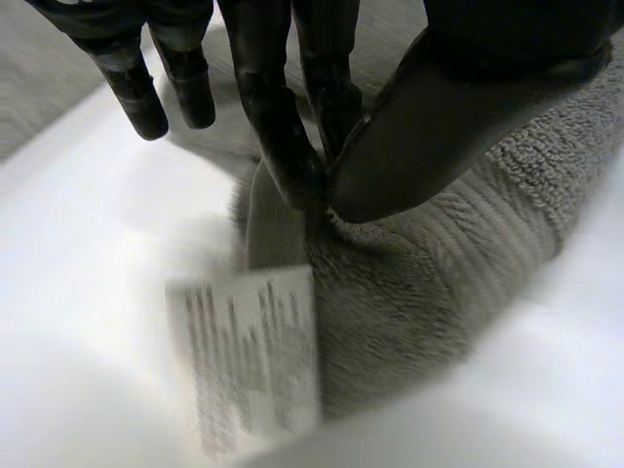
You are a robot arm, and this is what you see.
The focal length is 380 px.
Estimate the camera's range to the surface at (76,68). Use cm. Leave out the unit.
59.4
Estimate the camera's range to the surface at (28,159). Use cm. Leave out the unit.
49.8
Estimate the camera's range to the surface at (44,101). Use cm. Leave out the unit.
57.0
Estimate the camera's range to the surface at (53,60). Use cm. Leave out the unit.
56.9
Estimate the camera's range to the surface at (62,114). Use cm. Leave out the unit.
59.1
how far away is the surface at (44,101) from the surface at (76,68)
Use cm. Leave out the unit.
7.3
